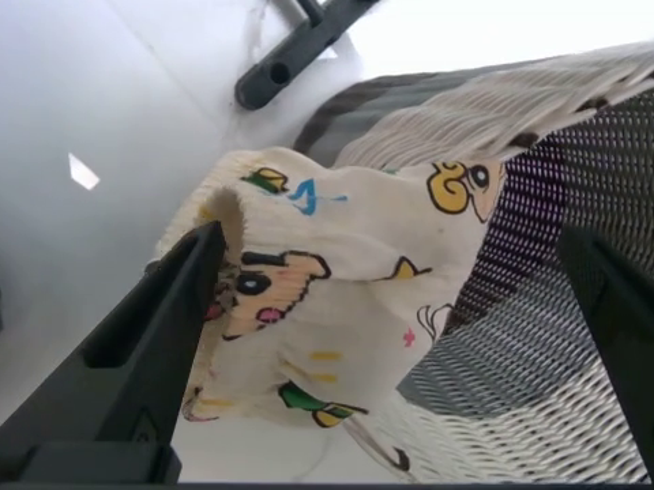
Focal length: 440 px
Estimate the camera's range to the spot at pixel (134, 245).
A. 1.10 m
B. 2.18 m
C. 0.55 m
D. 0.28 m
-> C.
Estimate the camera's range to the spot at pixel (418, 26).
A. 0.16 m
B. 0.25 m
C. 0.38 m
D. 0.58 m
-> D.
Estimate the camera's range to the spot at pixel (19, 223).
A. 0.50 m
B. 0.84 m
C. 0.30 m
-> A.
